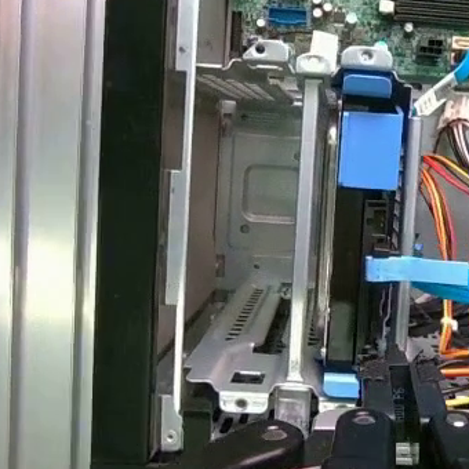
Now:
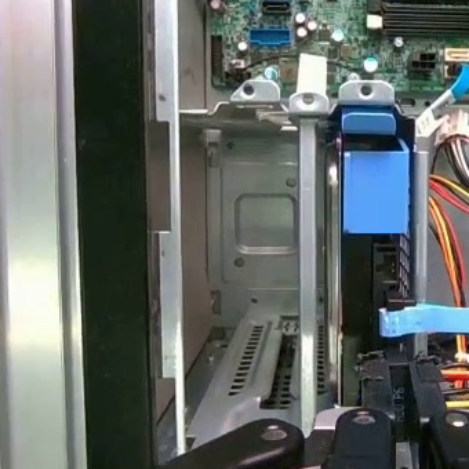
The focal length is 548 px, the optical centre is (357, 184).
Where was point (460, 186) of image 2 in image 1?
[457, 166]
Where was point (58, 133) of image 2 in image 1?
[84, 96]
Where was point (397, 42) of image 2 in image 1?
[408, 27]
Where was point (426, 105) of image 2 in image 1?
[430, 87]
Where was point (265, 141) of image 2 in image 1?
[276, 116]
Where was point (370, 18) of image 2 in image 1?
[382, 3]
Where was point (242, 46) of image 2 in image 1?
[260, 22]
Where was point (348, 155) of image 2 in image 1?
[347, 114]
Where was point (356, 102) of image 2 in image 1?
[357, 67]
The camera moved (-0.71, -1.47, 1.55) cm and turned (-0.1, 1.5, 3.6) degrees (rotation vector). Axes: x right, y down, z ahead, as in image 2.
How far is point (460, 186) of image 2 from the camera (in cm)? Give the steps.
Same point in image 1: (457, 166)
Lens distortion: small
Corrected for the turn = (457, 166) rotated by (0.1, -1.5, -3.6) degrees = (441, 159)
Parallax in y = 159 - 186 = -27 px
Pixels from centre = 159 - 184 = -25 px
Depth = (focal length × move down - pixels from centre × move ahead) / parallax = (548 × (-1.47) - (-25) × 1.55) / (-27) = (-805.56 - (-38.75)) / (-27) = -766.81 / (-27) = 28.4 cm
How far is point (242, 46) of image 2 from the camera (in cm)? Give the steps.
Same point in image 1: (260, 22)
Lens distortion: small
Corrected for the turn = (260, 22) rotated by (0.1, -1.5, -3.6) degrees = (235, 27)
Parallax in y = 27 - 46 = -19 px
Pixels from centre = 27 - 184 = -157 px
Depth = (focal length × move down - pixels from centre × move ahead) / parallax = (548 × (-1.47) - (-157) × 1.55) / (-19) = (-805.56 - (-243.35)) / (-19) = -562.21 / (-19) = 29.6 cm
